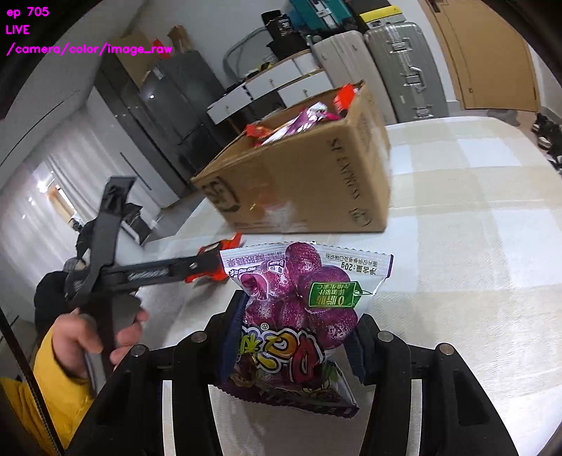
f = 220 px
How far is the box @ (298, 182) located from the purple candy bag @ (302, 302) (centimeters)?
14.4 cm
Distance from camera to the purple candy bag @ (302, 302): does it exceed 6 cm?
Yep
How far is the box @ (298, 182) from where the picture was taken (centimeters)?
21.3 cm
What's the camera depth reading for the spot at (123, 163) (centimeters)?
301.4 cm
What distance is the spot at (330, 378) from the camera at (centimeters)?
9.0 cm
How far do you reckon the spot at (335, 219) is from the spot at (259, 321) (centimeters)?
16.5 cm
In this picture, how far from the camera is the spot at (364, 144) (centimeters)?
16.3 cm
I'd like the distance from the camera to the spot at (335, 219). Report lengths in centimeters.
23.7 cm
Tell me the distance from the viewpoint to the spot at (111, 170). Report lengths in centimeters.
284.9 cm
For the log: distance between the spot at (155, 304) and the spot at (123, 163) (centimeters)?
423.8 cm
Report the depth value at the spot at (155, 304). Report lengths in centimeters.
37.0 cm
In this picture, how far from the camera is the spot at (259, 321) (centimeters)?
10.0 cm
